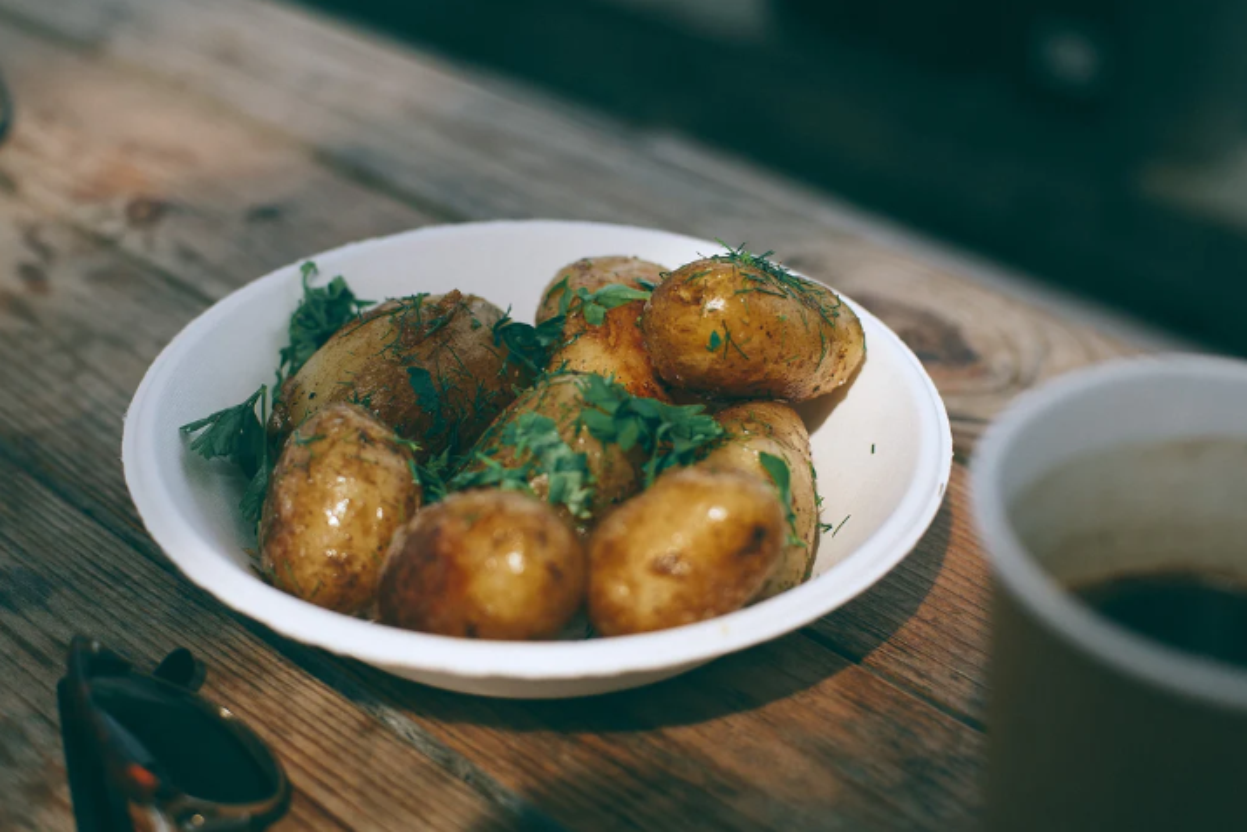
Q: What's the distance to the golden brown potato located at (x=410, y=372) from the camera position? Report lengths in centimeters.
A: The camera is 33.4 cm from the golden brown potato located at (x=410, y=372).
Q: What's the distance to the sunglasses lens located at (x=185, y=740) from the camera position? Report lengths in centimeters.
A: The camera is 28.3 cm from the sunglasses lens located at (x=185, y=740).
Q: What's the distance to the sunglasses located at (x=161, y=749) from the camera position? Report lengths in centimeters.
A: The camera is 27.9 cm from the sunglasses located at (x=161, y=749).
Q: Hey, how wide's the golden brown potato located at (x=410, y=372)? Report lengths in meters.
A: Around 0.037 m, I'd say.
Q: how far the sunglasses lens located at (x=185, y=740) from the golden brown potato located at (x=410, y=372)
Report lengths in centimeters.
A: I'd say 9.5 cm.
